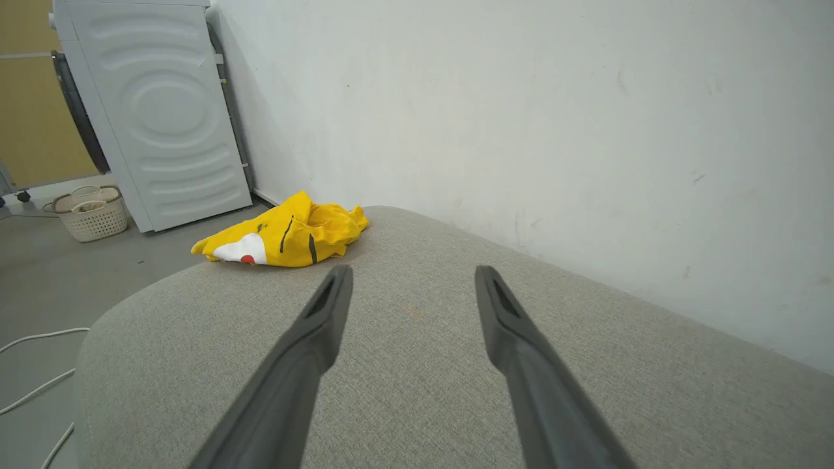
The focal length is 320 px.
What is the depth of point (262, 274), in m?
0.417
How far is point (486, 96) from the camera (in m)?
0.563
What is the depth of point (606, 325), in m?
0.326
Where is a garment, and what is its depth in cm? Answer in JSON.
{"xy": [302, 232], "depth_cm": 40.3}
